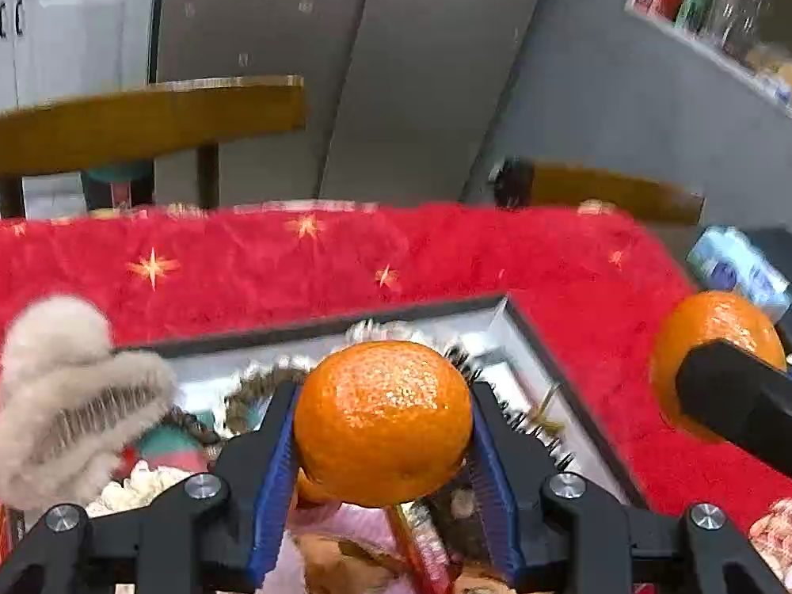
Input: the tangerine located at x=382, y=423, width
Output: 3.7 cm
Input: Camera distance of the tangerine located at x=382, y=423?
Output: 9.1 cm
